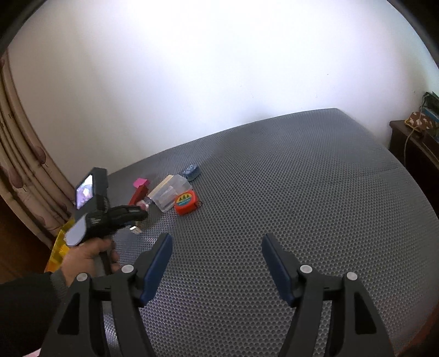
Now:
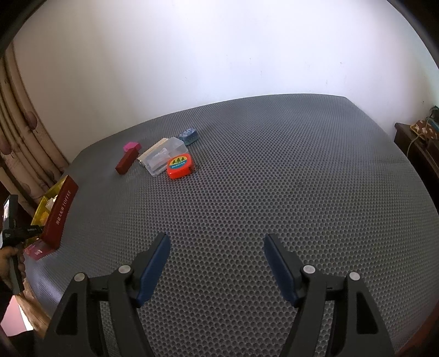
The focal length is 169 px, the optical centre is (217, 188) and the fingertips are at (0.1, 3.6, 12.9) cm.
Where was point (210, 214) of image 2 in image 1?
[214, 245]
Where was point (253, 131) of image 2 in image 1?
[250, 158]
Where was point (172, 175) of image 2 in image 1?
[180, 211]
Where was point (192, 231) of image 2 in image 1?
[200, 260]
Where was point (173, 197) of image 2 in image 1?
[182, 231]
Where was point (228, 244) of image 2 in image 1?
[234, 269]
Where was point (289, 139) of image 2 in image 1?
[284, 162]
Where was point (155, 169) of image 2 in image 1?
[164, 205]
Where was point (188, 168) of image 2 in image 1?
[193, 204]
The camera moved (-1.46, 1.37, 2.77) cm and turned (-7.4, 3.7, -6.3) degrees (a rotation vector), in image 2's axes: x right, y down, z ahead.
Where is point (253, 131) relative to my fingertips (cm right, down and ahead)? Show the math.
In image 1: (250, 158)
Lens distortion: small
With the camera's turn undone = (250, 158) rotated by (7.4, -3.7, 6.3) degrees = (244, 139)
Disparity in x = 244 − 253 = -9 px, too small to triangulate
Estimated depth ≈ 30.4 cm
Right of the camera ≈ 7.0 cm
Down from the camera ≈ -11.0 cm
Offset = (right, down, depth) − fingertips = (7.0, -11.0, 30.4) − (0.1, 3.6, 12.9) = (6.9, -14.6, 17.5) cm
Would the fingertips close on that exact spot? no
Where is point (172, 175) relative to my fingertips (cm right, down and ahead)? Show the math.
In image 1: (180, 211)
Lens distortion: small
With the camera's turn undone = (180, 211) rotated by (7.4, -3.7, 6.3) degrees = (168, 184)
Disparity in y = 184 − 175 = 9 px, too small to triangulate
Estimated depth ≈ 26.1 cm
Right of the camera = (x − centre x) × depth / focal length = (172 − 217) × 26.1 / 169 = -6.9 cm
Down from the camera = (y − centre y) × depth / focal length = (175 − 188) × 26.1 / 169 = -2.0 cm
Offset = (right, down, depth) − fingertips = (-6.9, -2.0, 26.1) − (0.1, 3.6, 12.9) = (-7.0, -5.6, 13.2) cm
Would the fingertips close on that exact spot? no
